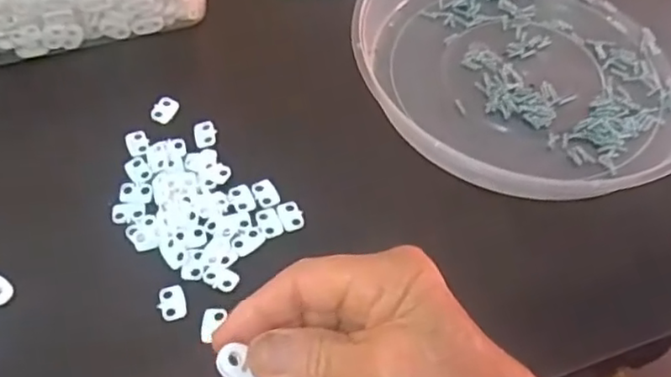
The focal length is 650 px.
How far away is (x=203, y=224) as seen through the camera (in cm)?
36.7

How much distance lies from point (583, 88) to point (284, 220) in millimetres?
226

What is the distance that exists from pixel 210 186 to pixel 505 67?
0.218 meters

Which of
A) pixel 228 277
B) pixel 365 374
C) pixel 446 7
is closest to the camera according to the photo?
pixel 365 374

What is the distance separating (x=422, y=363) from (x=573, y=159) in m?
0.228

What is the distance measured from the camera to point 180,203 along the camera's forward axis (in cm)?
37.3

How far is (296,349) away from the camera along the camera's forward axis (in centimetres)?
24.7

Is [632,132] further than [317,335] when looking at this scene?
Yes

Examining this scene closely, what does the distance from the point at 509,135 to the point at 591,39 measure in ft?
0.379

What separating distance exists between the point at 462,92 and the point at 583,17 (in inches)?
4.93

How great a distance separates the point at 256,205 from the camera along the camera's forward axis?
0.377 meters

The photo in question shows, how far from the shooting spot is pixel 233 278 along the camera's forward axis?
13.77 inches

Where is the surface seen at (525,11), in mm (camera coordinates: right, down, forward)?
(142, -132, 483)

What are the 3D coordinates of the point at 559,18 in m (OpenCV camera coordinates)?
(0.167, -0.127, 0.481)

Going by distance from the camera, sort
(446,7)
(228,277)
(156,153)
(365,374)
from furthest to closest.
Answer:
(446,7) → (156,153) → (228,277) → (365,374)

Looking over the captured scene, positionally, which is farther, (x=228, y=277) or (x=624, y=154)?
(x=624, y=154)

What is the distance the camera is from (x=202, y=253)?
14.02 inches

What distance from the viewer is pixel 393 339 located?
22.8cm

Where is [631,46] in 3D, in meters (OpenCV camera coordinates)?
(0.210, -0.101, 0.460)

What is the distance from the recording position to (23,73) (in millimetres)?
438

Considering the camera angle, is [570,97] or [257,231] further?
[570,97]

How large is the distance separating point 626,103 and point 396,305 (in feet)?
0.908

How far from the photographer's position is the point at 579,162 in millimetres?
401
